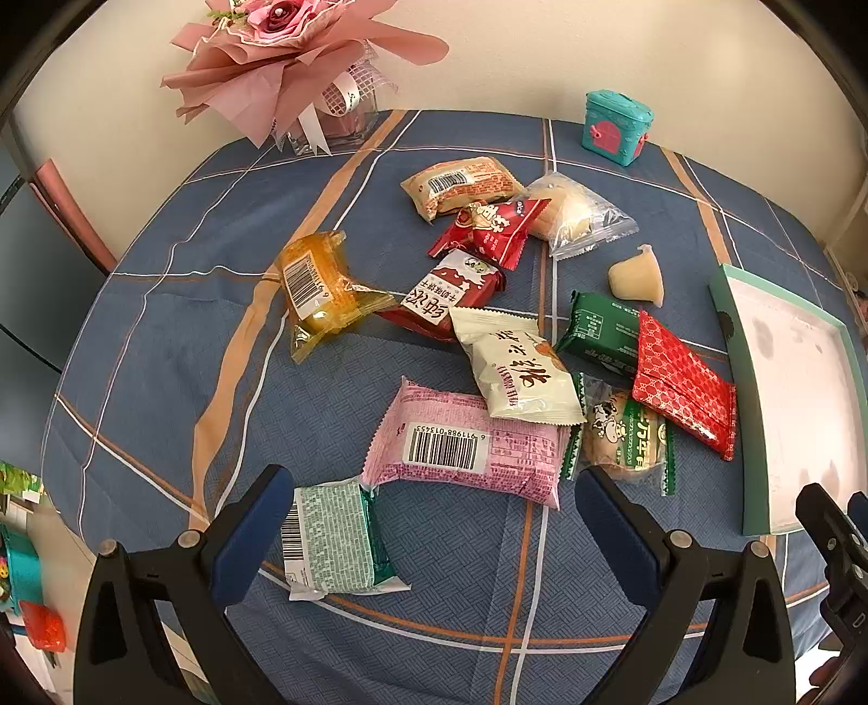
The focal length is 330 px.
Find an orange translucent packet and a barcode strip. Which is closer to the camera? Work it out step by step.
Orange translucent packet: pixel (324, 299), depth ~ 19.1 cm
Barcode strip: pixel (429, 449), depth ~ 15.6 cm
Comparison: 15.6 < 19.1
Closer to the camera: barcode strip
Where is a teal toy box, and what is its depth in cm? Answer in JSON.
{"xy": [619, 121], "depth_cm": 25.9}
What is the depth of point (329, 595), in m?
0.153
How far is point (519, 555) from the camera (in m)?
0.157
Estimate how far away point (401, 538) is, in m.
0.167
